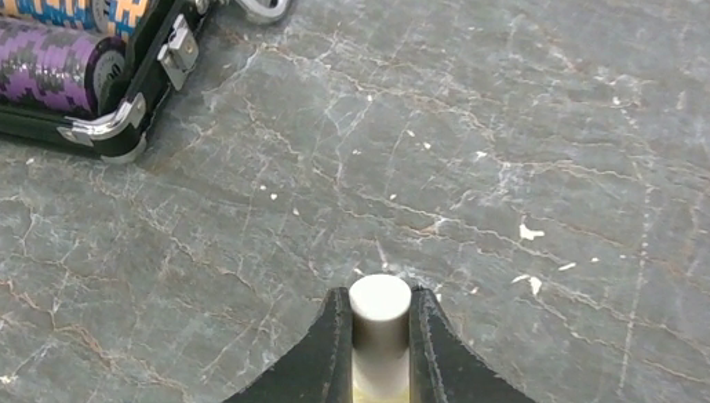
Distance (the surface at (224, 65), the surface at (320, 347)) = 247 millimeters.
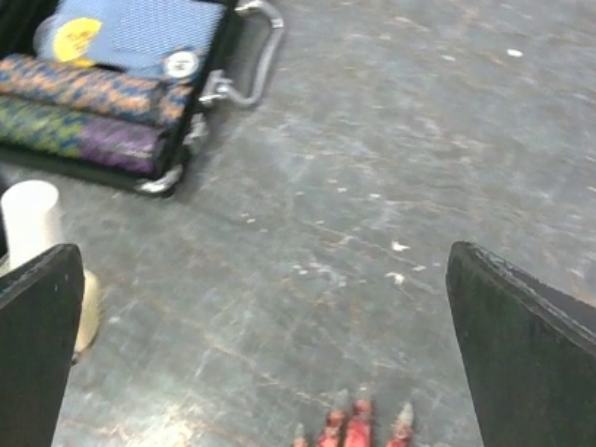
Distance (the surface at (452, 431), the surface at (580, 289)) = 138 millimeters.
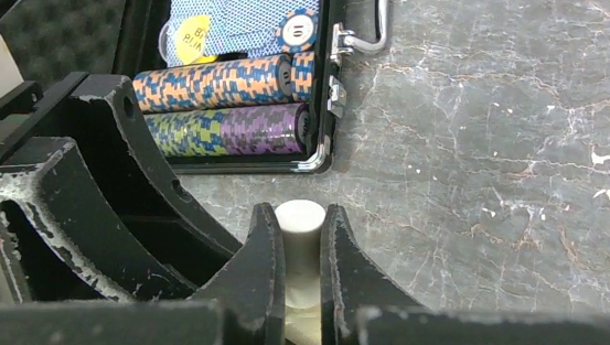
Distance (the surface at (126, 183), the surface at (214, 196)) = 283 millimeters.
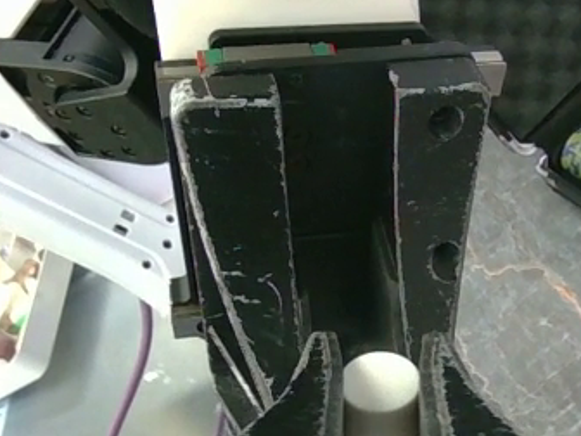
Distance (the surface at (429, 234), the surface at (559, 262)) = 392 millimeters.
